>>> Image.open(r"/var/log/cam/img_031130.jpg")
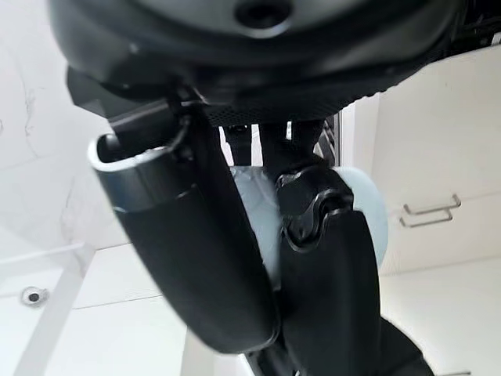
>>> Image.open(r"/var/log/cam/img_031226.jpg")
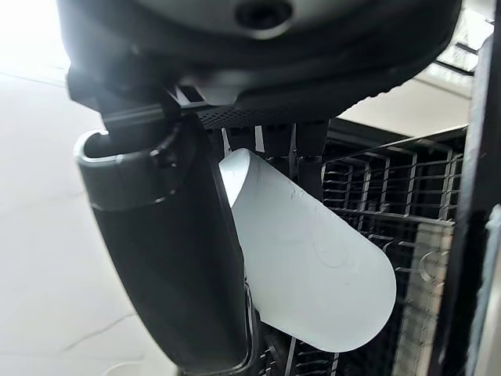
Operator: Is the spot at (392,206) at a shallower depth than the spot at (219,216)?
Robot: No
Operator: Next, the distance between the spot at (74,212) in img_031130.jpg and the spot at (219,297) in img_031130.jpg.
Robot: 54.9 in
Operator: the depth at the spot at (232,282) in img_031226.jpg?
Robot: 2.7 in
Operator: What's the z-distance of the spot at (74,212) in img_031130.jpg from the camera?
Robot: 46.5 in
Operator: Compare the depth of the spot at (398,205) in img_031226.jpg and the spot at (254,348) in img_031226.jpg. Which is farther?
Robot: The spot at (398,205) in img_031226.jpg
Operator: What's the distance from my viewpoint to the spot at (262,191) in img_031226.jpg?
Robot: 3.6 in
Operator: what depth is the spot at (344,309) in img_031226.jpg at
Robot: 4.1 in
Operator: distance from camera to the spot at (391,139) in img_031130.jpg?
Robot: 17.8 in
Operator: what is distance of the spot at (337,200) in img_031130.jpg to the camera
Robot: 3.5 in
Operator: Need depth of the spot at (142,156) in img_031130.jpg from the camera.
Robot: 2.4 in
